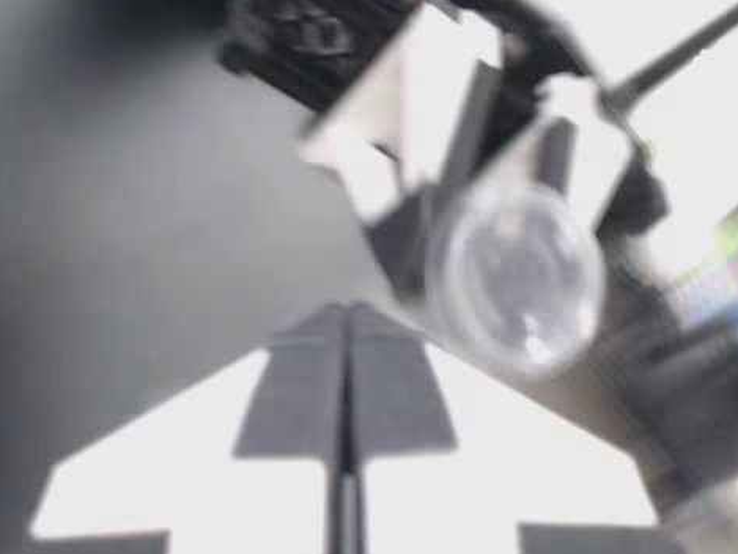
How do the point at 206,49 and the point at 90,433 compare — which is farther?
the point at 206,49

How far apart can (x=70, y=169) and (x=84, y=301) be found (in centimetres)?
6.1

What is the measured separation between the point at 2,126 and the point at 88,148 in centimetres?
4.3

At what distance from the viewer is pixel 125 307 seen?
1.229 ft

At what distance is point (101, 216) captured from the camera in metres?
0.39

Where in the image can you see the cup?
[516, 273]

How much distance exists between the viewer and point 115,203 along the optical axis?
1.318 feet

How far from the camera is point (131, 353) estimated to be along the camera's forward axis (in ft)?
1.20

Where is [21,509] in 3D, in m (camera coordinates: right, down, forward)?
(-0.102, 0.068, 0.293)

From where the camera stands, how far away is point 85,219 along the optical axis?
0.38 m

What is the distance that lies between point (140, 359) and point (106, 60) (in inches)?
6.18

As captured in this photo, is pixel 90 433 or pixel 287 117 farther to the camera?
pixel 287 117

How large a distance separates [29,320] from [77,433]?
42mm

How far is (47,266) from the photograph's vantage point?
0.35 m

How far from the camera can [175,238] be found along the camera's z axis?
42.3cm

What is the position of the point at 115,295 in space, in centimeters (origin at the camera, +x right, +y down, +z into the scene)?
(-9.5, 0.7, 37.4)

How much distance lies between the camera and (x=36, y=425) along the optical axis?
312 mm
